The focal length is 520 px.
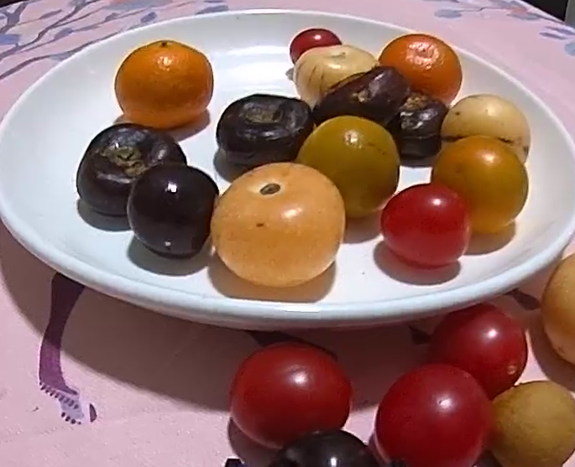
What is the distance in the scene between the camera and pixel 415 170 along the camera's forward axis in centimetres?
22.7

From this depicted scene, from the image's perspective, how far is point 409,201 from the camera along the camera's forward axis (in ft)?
0.541

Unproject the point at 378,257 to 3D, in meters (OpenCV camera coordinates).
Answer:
(0.032, 0.008, 0.181)

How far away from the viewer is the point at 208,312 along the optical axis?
12.6cm

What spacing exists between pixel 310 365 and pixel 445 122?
0.135m

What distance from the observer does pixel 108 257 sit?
170 millimetres

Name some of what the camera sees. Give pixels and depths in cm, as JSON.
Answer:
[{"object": "small tan fruit", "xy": [536, 428], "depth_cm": 11.5}, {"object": "white plate", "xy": [43, 131], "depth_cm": 21.9}]

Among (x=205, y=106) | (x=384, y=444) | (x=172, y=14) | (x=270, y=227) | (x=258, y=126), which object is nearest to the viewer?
(x=384, y=444)

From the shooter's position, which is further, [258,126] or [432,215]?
[258,126]

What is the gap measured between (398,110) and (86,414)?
6.35 inches

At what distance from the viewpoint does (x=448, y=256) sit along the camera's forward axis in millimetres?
165

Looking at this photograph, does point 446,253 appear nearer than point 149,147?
Yes

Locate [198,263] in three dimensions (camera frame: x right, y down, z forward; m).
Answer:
(-0.030, 0.010, 0.174)

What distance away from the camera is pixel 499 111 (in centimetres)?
20.1

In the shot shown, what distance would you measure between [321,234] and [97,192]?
0.086 metres

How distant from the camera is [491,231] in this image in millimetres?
183

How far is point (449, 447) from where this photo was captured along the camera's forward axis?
0.112m

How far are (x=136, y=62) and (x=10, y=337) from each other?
0.134 m
